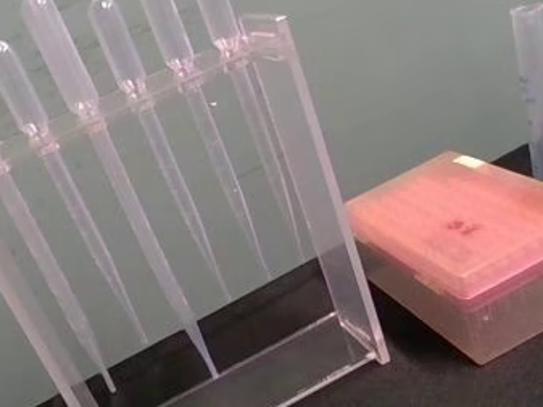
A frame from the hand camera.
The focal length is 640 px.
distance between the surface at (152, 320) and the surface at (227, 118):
22.0 cm
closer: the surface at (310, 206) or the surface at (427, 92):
the surface at (310, 206)
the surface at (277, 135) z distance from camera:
31.4 cm
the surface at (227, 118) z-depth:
63.1 cm
